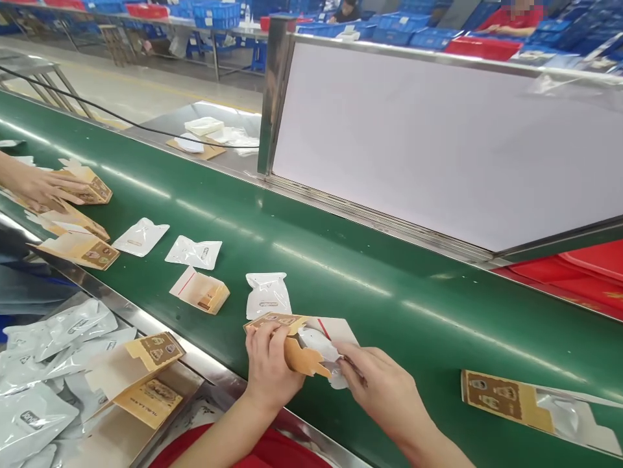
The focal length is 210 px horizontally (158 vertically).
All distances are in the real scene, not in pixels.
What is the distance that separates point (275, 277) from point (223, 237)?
247 millimetres

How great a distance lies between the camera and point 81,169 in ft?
1.45

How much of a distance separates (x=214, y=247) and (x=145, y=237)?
21.6cm

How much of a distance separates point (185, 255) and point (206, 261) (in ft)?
0.21

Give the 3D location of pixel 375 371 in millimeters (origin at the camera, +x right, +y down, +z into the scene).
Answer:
(71, 210, 262)

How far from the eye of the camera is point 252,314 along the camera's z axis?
0.44m

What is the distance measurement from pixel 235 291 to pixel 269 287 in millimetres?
83

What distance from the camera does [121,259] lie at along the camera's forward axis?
0.44 m

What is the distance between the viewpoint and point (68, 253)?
31.5cm

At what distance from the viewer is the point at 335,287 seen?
1.918ft

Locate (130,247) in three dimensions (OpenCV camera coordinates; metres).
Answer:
(-0.492, 0.048, 0.460)

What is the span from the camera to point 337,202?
758 mm

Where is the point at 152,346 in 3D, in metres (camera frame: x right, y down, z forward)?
(-0.272, 0.266, 0.296)

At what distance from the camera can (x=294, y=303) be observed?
1.711ft

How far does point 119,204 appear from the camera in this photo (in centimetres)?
58.2

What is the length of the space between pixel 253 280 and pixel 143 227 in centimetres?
38.4

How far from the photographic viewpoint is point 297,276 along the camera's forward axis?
57.4 cm

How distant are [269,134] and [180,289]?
0.59 m
